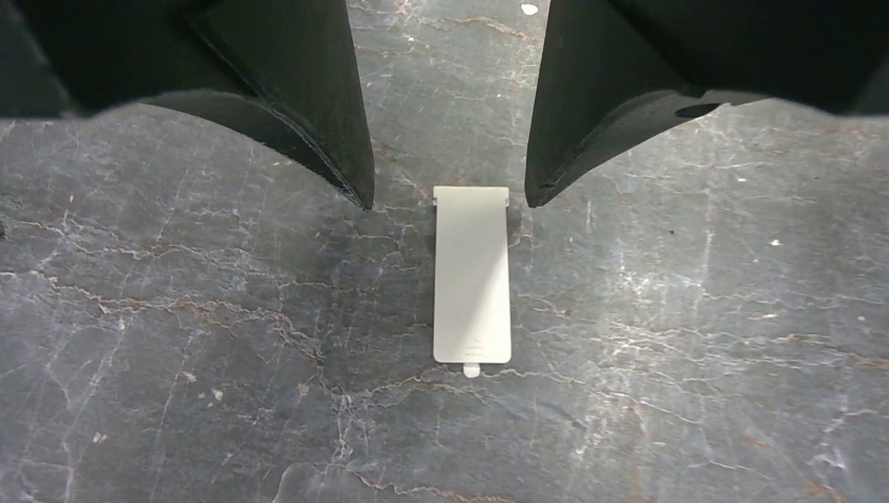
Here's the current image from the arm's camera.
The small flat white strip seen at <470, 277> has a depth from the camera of 15.1 cm.
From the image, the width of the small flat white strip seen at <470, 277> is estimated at 2.5 cm.
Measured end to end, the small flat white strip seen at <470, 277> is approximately 6.6 cm.
